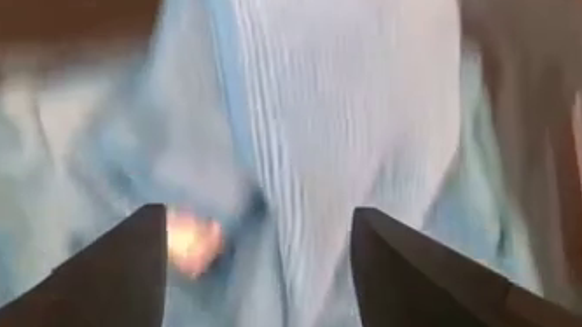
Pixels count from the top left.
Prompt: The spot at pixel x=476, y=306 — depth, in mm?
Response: 72

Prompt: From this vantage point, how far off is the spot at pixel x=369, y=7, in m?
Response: 0.180

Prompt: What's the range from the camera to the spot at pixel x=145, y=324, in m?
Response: 0.084

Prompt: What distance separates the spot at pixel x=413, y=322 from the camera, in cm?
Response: 8.5

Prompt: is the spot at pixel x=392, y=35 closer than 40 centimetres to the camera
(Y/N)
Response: Y

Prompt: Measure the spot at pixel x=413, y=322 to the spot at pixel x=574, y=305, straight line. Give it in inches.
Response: 9.6

